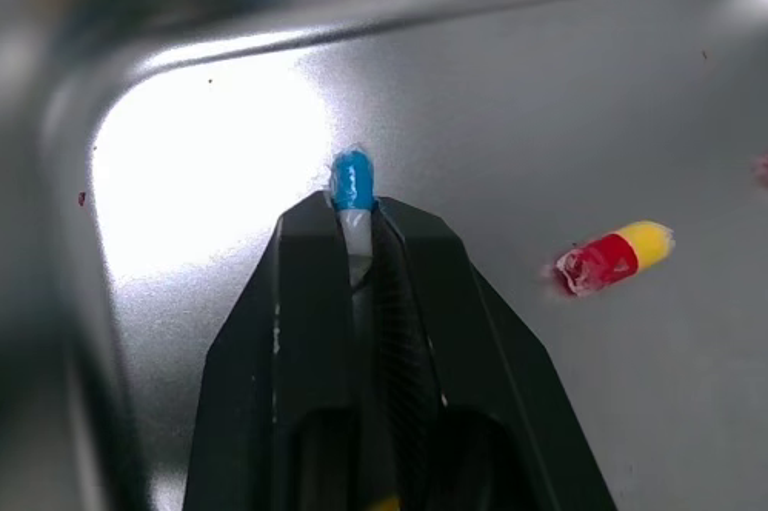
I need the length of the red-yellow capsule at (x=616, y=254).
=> 0.023 m.
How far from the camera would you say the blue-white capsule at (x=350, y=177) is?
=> 0.103 m.
